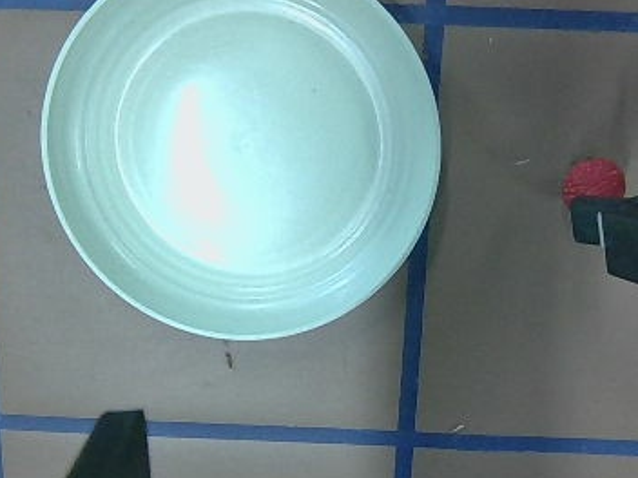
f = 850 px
How much should the claw move across and up or down to aim at the plate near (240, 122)?
[A] 70 mm left, 32 mm up
[B] 70 mm right, 32 mm up
[C] 70 mm left, 32 mm down
[D] 70 mm right, 32 mm down
A
Ignoring left-right and up-down, how far ahead of the fingers along the approach axis is the plate?
[A] 508 mm
[B] 290 mm
B
